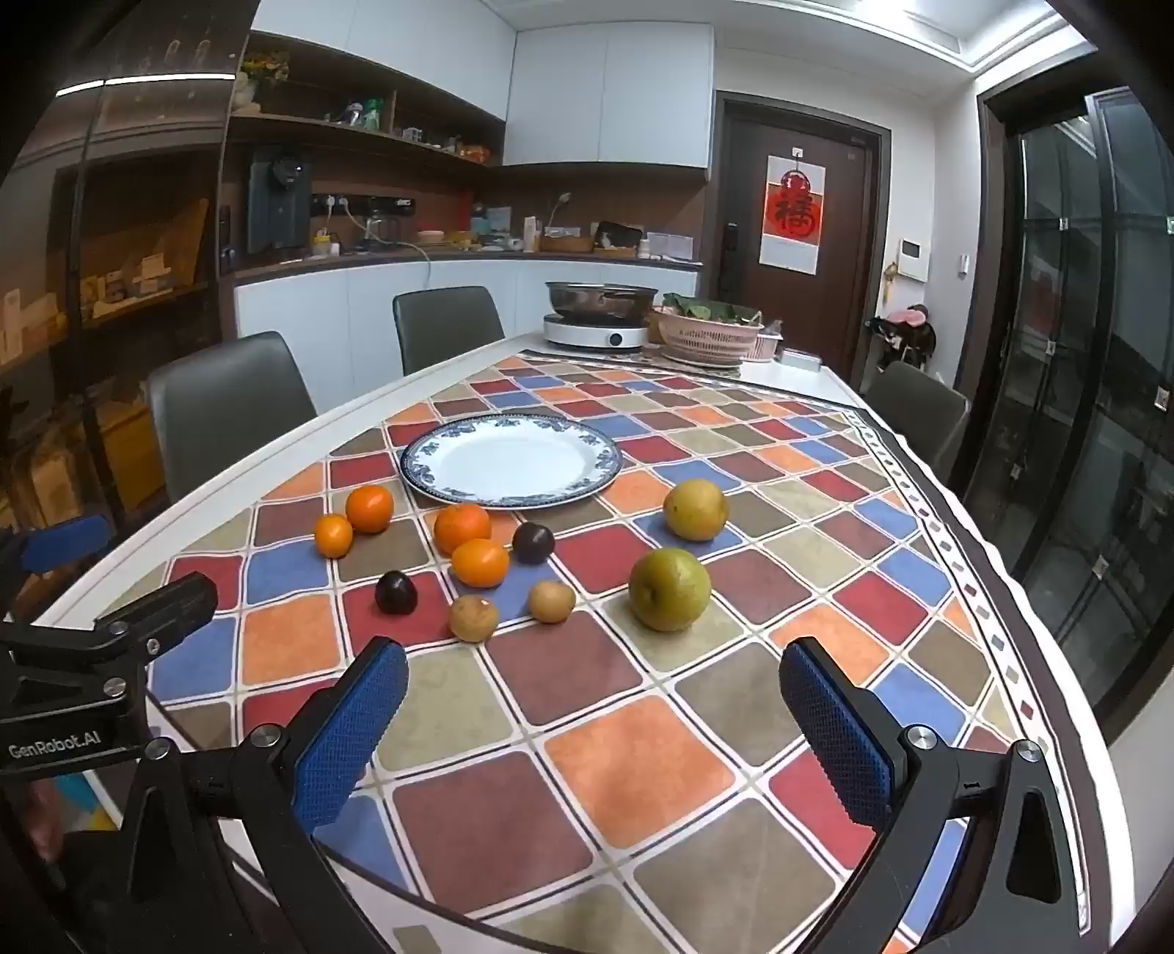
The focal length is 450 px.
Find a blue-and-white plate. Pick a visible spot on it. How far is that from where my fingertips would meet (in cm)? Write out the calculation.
Where the fingertips would meet: pixel (597, 630), depth ≈ 12.9 cm
Blue-and-white plate: pixel (499, 461), depth ≈ 44.8 cm
Forward = object depth - fingertip depth = 44.8 - 12.9 = 31.9 cm
Right of the fingertips ≈ -9.6 cm
Down from the fingertips ≈ -8.1 cm
Straight-line distance = √(forward² + right² + down²) = √(31.9² + (-9.6)² + (-8.1)²) = 34.3 cm
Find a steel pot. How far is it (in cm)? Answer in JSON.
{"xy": [580, 303], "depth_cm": 93.6}
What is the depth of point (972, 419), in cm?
142.9
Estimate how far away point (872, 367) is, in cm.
200.2
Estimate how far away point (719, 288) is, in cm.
225.3
